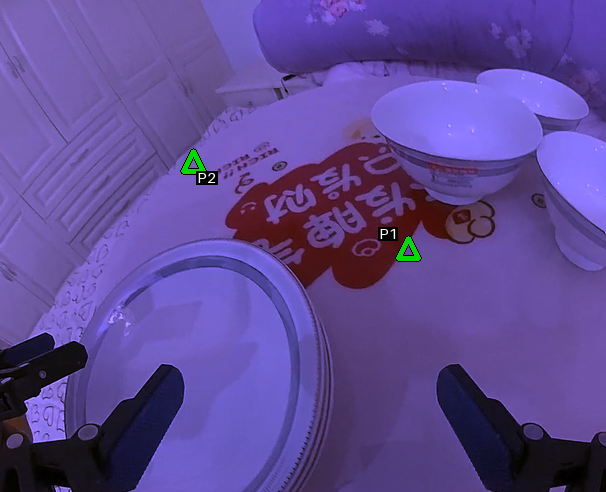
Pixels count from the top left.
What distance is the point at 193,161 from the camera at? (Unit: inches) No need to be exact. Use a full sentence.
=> The distance from the camera to the point at 193,161 comes out to 16 inches.
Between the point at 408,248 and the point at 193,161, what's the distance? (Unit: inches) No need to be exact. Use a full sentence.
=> In the real scene, the point at 408,248 and the point at 193,161 are separated by 13 inches, point to point.
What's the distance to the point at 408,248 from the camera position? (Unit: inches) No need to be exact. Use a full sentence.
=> In camera coordinates, the point at 408,248 has a depth of 8 inches.
